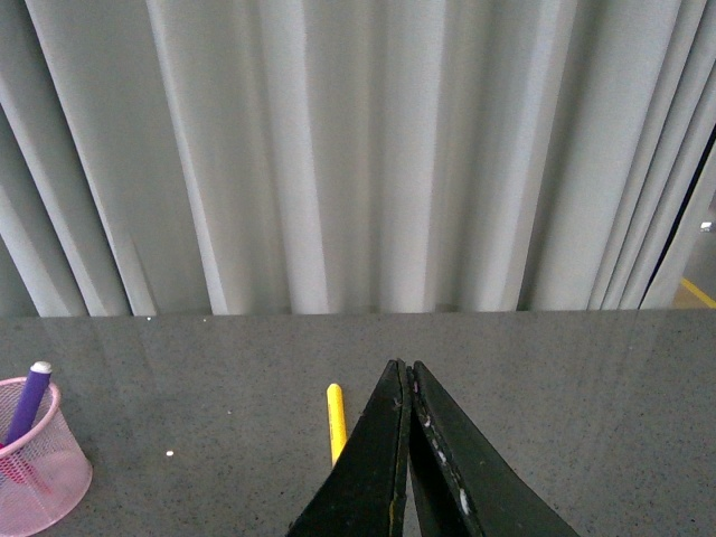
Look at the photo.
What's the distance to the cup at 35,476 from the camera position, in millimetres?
349 millimetres
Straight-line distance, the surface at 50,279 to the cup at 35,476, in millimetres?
348 millimetres
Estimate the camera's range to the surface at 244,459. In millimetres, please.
426 millimetres
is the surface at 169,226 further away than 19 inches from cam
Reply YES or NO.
YES
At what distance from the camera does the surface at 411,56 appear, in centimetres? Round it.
49 centimetres
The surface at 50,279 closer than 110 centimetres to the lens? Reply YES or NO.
YES
